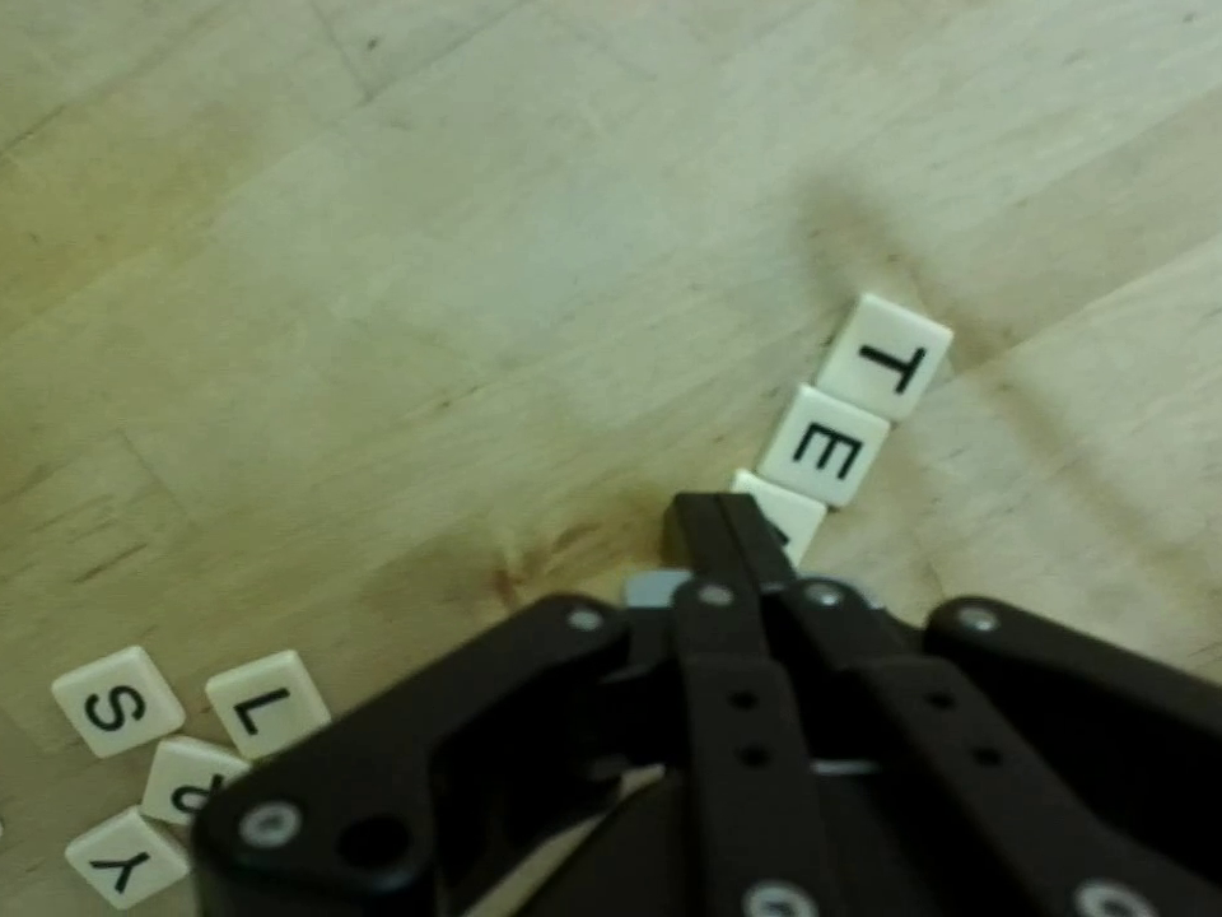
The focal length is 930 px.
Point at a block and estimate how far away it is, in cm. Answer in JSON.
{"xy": [119, 702], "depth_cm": 18.0}
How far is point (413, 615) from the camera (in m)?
0.181
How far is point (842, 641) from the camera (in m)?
0.115
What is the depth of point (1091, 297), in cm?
16.7
